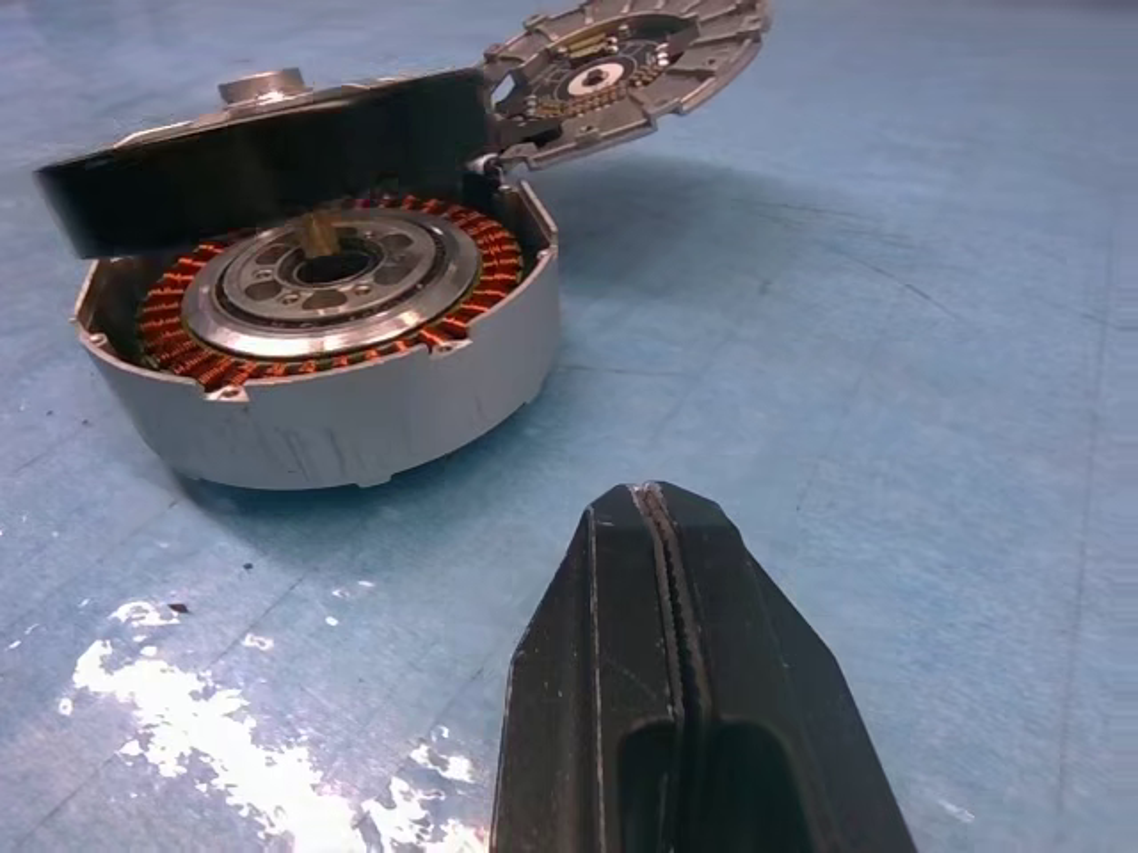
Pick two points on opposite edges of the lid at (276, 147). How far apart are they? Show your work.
Actual span ~ 7.8 cm
Edge pixels: (48, 199), (485, 100)
Span in pixels = sqrt((485 - 48)**2 + (199 - 100)**2) = 448 px
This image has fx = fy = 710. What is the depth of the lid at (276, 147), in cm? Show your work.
Distance from the camera = focal length * actual span / span in pixels = 710 * 7.8 / 448 = 12.4 cm
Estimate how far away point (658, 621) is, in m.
0.07
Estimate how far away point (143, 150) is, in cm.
10.9
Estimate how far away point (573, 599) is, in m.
0.07
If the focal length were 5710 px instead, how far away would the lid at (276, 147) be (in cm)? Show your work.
Distance from the camera = focal length * actual span / span in pixels = 5710 * 7.8 / 448 = 99.4 cm
